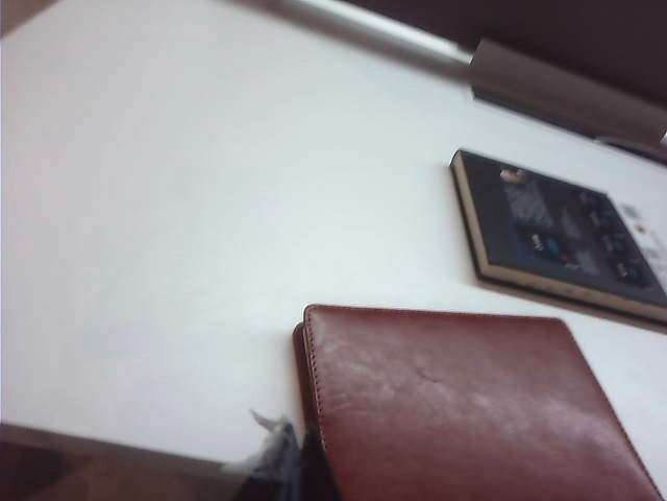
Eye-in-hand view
farther target (pixel (x=335, y=123), pixel (x=100, y=457)) - pixel (x=335, y=123)
closer: pixel (x=534, y=420) or pixel (x=312, y=188) - pixel (x=534, y=420)
sensor-to-pixel (x=43, y=406) distance - 23.8cm
